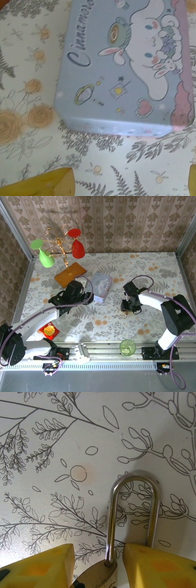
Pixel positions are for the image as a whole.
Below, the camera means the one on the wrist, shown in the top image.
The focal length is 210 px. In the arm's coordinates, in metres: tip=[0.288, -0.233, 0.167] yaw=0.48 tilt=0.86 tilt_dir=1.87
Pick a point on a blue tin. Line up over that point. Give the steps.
Blue tin: pixel (126, 58)
Going straight down, the gripper lands at: (104, 181)
Error right in the image ≈ 0.011 m
Error up in the image ≈ 0.112 m
Image right, in the arm's axes = (cos(yaw), sin(yaw)) = (cos(0.48), sin(0.48)) = (0.887, 0.462)
Image up, in the arm's axes = (-sin(yaw), cos(yaw)) = (-0.462, 0.887)
Move = error right × image right + error up × image up = 0.011 × (0.887, 0.462) + 0.112 × (-0.462, 0.887) = (-0.042, 0.104) m
Target = tip + move = (0.288, -0.233) + (-0.042, 0.104) = (0.246, -0.129) m
Length of the move = √((-0.042)² + 0.104²) = 0.112 m
Lined up before the move (within 0.02 m)? 0.112 ≥ 0.02, so no
